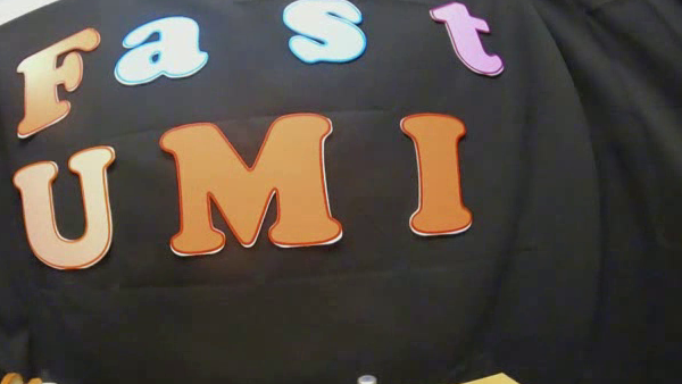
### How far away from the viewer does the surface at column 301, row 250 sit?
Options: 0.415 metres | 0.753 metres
0.753 metres

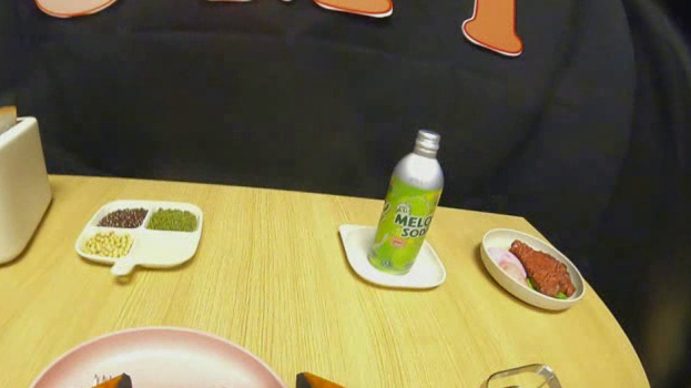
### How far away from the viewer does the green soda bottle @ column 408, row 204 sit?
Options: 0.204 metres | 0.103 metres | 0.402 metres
0.402 metres

